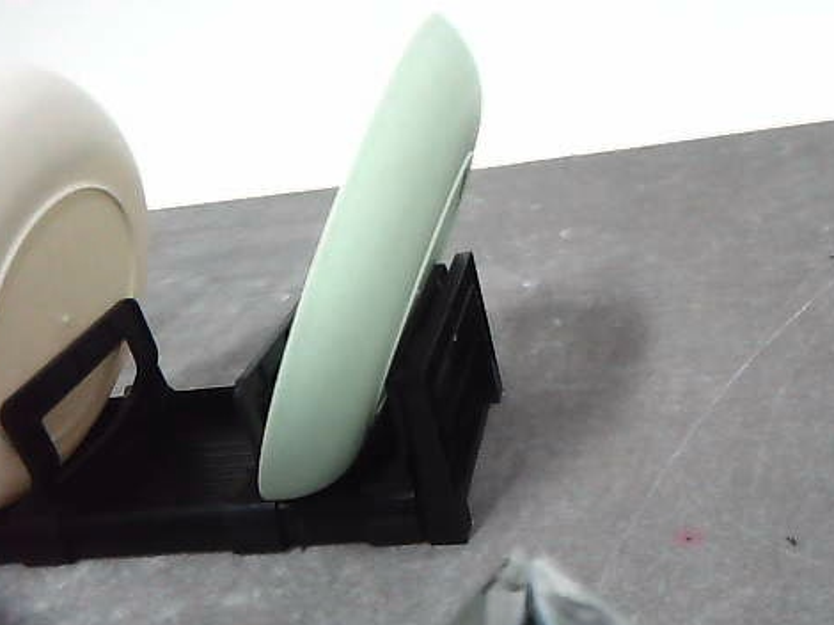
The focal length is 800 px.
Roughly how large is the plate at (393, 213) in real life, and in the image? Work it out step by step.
True size ~ 17.4 cm
Opposite edges: (278, 499), (461, 40)
Apparent size = sqrt((461 - 278)**2 + (499 - 40)**2) = 494 px
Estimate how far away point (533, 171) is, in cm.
71.8
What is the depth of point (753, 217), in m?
0.55
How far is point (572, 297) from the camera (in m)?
0.49
